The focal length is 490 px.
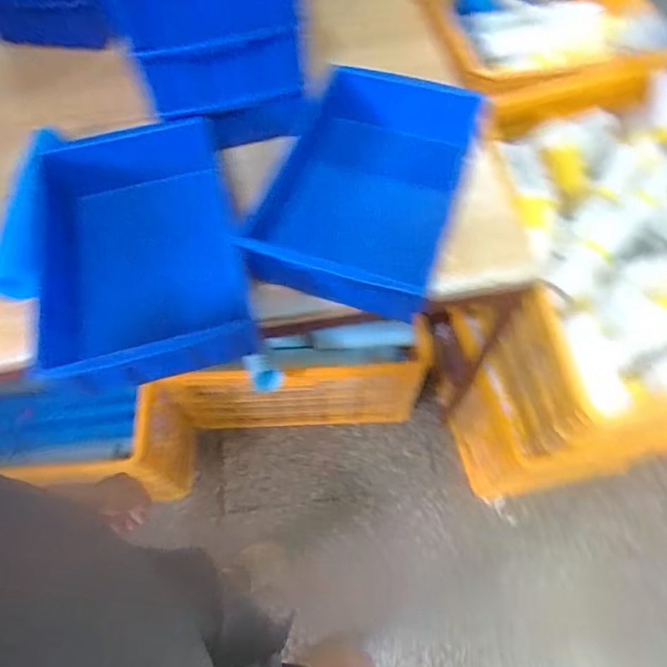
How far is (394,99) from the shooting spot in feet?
2.666

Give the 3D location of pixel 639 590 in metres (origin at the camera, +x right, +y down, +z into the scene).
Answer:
(0.751, 0.632, 1.201)

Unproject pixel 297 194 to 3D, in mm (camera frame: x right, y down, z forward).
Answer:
(-60, -235, 824)

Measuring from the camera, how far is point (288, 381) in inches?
43.60

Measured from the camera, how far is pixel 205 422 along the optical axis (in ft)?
4.432

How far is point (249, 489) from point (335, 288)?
0.851 m

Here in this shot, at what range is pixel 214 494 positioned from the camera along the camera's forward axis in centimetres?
133.1

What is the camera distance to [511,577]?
121.2cm

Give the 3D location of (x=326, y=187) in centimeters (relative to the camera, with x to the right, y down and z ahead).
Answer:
(-1.1, -24.7, 82.3)

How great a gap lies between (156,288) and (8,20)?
2.187 feet

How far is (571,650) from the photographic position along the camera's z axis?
44.59 inches

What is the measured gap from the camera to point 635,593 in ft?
3.927

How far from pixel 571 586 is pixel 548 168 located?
989 millimetres

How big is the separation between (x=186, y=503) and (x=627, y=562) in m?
1.150

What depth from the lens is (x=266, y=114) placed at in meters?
0.830

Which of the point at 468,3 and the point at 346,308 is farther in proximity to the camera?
the point at 468,3

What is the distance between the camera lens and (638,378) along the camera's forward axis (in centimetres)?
76.5

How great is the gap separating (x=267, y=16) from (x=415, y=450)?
1088 mm

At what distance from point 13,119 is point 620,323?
3.908 ft

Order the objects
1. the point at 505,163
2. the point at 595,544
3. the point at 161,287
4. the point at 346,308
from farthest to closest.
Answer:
the point at 595,544 > the point at 505,163 > the point at 161,287 > the point at 346,308

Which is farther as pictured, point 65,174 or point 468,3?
point 468,3

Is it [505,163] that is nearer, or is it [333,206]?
[333,206]

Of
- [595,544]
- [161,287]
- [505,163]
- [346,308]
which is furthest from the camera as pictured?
[595,544]
